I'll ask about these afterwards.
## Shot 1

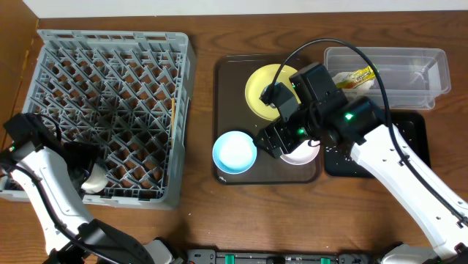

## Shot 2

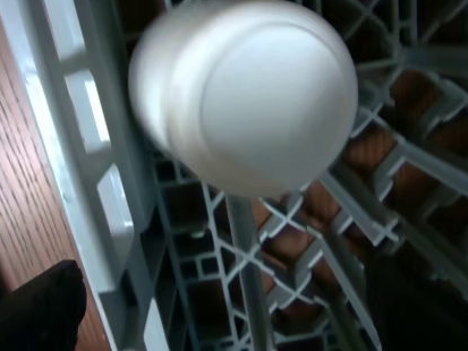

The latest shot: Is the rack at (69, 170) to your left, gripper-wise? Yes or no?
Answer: yes
